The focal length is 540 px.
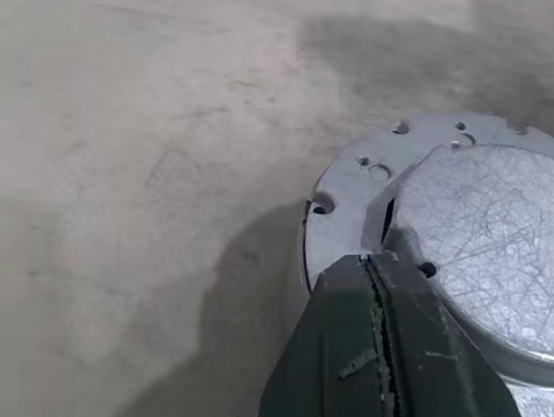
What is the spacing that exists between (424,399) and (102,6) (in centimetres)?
20.3

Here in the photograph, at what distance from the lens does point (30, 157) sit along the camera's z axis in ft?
0.527

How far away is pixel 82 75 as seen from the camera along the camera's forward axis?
0.613ft

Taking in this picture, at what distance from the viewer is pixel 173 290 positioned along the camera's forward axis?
13.7 cm

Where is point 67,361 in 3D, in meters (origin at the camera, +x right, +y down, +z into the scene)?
(-0.047, 0.034, 0.122)

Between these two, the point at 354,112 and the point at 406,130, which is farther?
the point at 354,112

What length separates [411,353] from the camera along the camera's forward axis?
64 millimetres

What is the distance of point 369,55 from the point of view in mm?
222

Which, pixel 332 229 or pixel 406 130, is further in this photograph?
pixel 406 130

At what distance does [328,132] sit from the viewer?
187mm

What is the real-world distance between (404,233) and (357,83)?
117 mm

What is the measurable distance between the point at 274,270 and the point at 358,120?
0.075m

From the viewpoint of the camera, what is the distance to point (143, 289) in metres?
0.136

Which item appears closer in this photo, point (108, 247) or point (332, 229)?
point (332, 229)

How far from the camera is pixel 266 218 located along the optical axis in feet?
0.516

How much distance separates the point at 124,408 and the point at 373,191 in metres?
0.072

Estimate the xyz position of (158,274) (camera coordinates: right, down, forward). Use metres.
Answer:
(-0.030, 0.017, 0.140)

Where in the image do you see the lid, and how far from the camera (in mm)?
(534, 262), 102 mm
